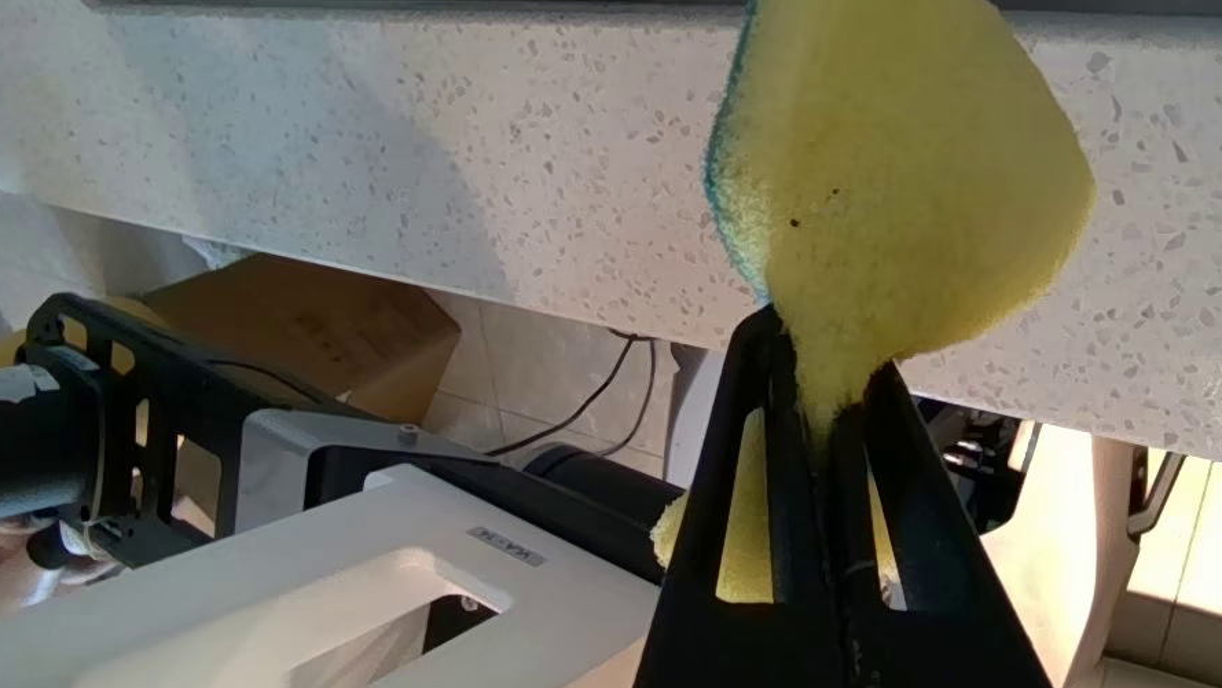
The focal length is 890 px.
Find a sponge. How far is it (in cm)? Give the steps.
Pixel: (899, 175)
Edge pixels: (724, 237), (1019, 43)
Size in pixels = √((1019 − 724)² + (237 − 43)²) = 353 px
Physical size ≈ 5.4 cm
Distance = focal length × physical size ÷ size in pixels = 890 × 5.4 ÷ 353 = 13.6 cm
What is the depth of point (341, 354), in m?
1.532
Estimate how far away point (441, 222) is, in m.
0.320
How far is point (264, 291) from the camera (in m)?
1.524
